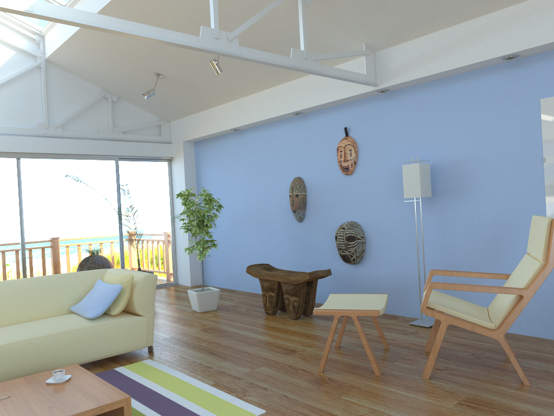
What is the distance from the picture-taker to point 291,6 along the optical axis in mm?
4194

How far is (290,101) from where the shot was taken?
17.9ft

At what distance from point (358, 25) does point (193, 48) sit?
5.66ft

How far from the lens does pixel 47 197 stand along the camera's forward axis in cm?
632

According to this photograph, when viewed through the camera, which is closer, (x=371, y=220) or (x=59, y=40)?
(x=371, y=220)

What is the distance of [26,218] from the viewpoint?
20.2ft

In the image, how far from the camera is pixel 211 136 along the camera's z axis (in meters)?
6.90

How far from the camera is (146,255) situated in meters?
7.28

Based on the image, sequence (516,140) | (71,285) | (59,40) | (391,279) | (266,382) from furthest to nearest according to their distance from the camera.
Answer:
1. (59,40)
2. (391,279)
3. (71,285)
4. (516,140)
5. (266,382)

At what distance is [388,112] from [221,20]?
1850 mm

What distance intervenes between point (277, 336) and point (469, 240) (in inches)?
73.6

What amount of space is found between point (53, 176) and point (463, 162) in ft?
16.7

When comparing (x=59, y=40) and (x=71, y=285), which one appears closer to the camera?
(x=71, y=285)

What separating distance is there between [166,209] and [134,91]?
1.85m

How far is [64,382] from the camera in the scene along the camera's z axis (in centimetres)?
271

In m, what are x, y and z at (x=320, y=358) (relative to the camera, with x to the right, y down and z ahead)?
(0.32, 1.11, 3.55)

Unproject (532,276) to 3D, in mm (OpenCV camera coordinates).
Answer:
(1533, 411, 2883)

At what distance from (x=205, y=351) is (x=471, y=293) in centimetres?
232

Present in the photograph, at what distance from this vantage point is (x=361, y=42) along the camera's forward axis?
4.47 metres

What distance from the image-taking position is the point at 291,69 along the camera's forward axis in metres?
3.84

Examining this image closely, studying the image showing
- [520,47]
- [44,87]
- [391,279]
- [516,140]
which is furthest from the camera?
[44,87]

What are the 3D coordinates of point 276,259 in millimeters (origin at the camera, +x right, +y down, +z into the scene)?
(-10, 648, 6079)
